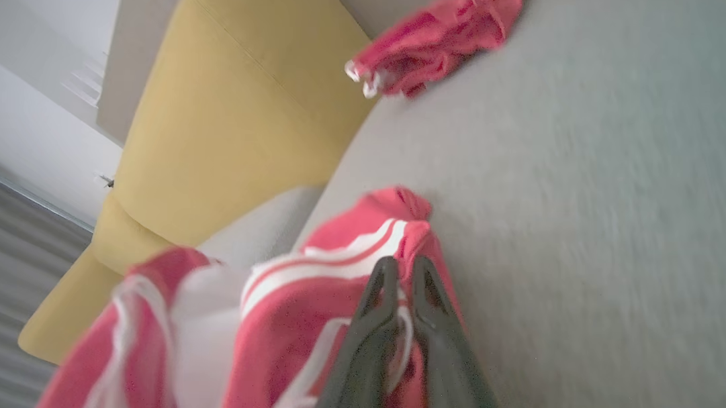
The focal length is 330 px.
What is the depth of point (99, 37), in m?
1.33
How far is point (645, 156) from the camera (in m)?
0.13
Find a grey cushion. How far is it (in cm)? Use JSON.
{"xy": [614, 154], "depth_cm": 13.9}
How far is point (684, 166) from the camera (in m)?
0.12
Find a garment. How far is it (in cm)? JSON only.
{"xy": [465, 23], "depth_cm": 28.9}
